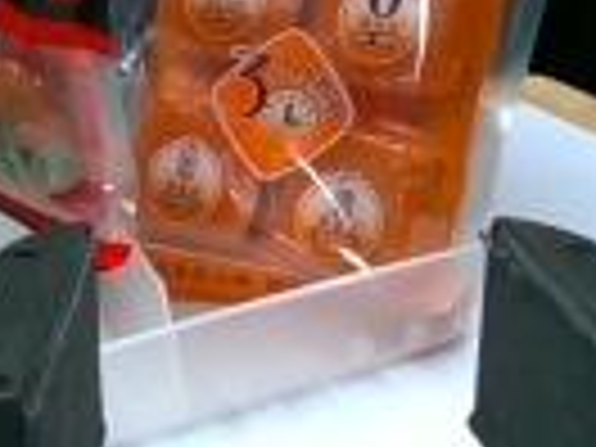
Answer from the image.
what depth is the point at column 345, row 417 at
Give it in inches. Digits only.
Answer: 14.6
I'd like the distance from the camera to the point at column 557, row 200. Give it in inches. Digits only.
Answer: 20.6
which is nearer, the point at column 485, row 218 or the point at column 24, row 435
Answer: point at column 24, row 435
